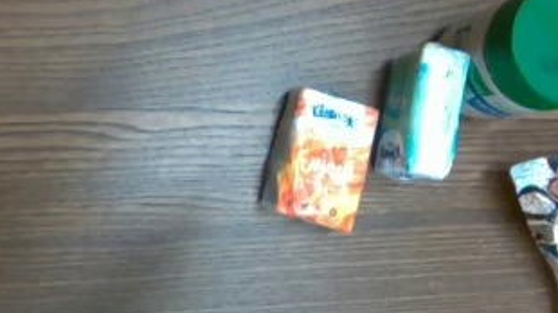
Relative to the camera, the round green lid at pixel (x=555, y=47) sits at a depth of 30.1 cm.
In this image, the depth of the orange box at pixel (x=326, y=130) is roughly 33.7 cm.
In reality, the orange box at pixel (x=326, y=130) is 5.5 cm wide.
